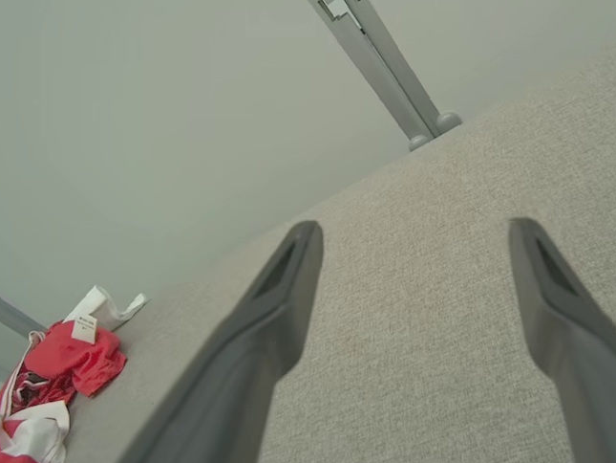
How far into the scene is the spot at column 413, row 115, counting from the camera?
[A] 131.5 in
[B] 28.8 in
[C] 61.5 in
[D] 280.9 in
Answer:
B
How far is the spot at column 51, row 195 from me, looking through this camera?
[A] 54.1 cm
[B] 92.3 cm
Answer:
B
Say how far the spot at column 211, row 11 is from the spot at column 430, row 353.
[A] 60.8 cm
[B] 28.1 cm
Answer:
A
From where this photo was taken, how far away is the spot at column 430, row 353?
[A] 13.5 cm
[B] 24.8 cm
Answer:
B
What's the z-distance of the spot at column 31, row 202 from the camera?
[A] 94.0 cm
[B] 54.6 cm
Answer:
A
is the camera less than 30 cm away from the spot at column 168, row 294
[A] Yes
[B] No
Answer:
B
